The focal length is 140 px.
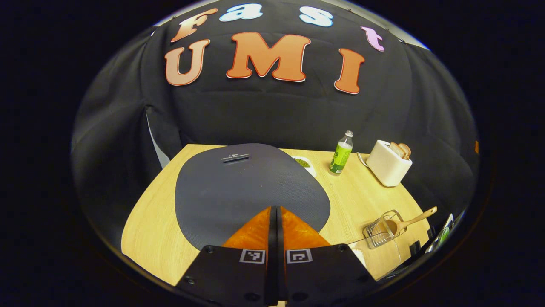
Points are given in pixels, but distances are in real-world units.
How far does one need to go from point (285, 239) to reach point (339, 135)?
755 mm

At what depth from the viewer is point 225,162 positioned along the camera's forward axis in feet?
0.72

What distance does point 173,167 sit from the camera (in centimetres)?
49.1

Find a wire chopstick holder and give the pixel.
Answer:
(380, 227)

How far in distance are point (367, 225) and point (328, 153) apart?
499 mm

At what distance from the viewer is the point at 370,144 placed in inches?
28.76

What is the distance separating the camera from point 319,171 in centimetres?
54.9

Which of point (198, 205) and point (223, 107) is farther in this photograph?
point (223, 107)

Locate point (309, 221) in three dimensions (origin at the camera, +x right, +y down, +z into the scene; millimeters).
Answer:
(42, 86, 138)

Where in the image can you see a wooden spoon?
(422, 216)

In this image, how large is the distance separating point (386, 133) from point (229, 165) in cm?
95.7

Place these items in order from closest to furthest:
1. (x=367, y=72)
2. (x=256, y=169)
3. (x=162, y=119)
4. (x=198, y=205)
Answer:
1. (x=198, y=205)
2. (x=256, y=169)
3. (x=367, y=72)
4. (x=162, y=119)

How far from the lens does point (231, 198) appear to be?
159mm

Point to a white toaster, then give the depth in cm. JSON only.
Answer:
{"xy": [388, 163], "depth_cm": 43.4}

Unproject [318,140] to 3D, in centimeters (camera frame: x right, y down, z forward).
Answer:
(25.7, -9.6, 73.5)

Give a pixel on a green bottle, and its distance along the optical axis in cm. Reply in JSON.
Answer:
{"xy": [341, 152], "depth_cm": 46.9}

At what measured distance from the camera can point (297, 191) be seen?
6.92 inches

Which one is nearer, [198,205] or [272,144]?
[198,205]

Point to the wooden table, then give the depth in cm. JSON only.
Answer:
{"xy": [362, 200], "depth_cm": 39.1}

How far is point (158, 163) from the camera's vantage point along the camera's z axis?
78.7 centimetres

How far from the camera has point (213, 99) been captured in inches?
23.11

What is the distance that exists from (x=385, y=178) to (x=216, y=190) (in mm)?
632
